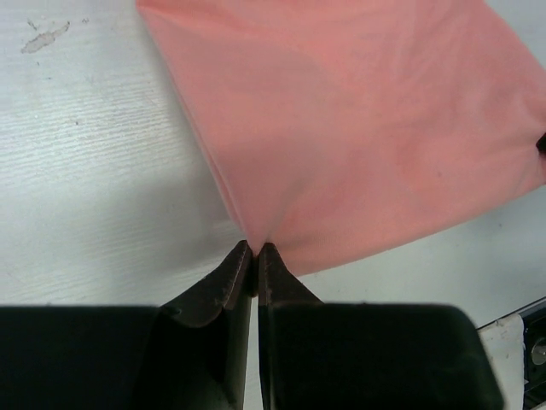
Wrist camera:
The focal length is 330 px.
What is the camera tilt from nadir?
21 degrees

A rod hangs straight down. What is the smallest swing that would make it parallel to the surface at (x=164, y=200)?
90 degrees

